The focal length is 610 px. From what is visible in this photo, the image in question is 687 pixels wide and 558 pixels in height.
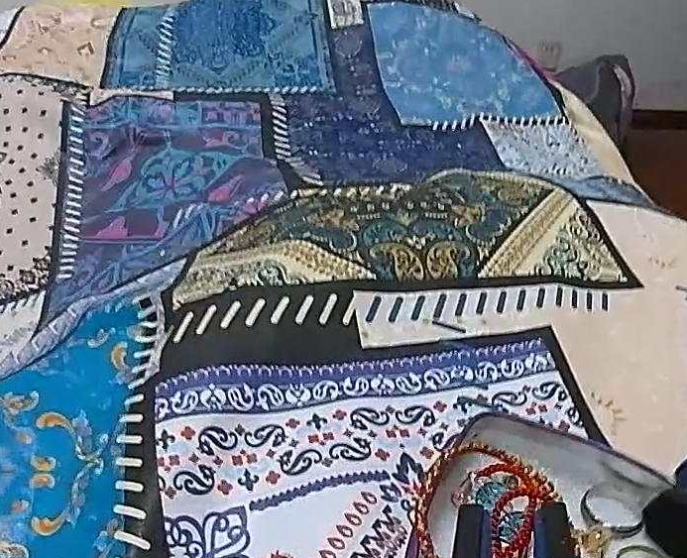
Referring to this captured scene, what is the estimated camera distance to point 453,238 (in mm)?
298

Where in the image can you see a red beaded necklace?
(506, 500)

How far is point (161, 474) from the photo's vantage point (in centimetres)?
19.4

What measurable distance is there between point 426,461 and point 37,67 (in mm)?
587

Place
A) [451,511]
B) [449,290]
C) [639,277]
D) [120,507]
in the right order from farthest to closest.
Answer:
[639,277]
[449,290]
[120,507]
[451,511]

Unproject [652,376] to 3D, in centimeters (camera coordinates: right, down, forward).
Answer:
(13.8, 4.2, 24.7)

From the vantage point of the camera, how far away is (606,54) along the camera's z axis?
5.503 feet

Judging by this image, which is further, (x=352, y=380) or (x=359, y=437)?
(x=352, y=380)

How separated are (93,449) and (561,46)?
1.756m

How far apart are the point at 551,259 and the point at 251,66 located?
0.470 m

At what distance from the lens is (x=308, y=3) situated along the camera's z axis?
692 mm

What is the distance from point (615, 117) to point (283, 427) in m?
1.488

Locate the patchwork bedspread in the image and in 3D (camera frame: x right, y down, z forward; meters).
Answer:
(18,487), at (-0.132, 0.072, 0.204)

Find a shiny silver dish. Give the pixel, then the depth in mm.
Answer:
(594, 470), 176 mm

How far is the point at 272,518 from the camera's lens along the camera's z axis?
190 mm

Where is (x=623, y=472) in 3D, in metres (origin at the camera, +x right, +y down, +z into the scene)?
(0.087, 0.061, 0.172)

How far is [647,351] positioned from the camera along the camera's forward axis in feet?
0.853

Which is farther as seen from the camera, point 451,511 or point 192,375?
point 192,375

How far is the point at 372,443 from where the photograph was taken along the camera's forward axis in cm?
21.1

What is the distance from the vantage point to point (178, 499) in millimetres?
190
